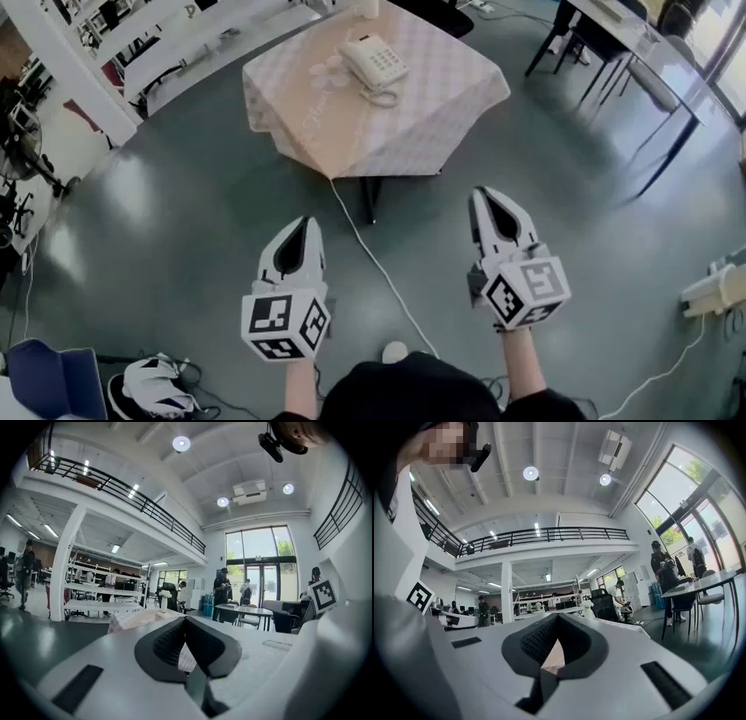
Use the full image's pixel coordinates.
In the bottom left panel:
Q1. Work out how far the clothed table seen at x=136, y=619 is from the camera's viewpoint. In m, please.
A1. 0.664

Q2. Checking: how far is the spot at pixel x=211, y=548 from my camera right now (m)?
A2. 4.830

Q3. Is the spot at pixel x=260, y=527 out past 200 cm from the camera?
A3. Yes

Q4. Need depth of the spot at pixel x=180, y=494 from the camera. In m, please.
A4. 3.355

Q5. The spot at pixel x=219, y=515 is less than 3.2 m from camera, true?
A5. No

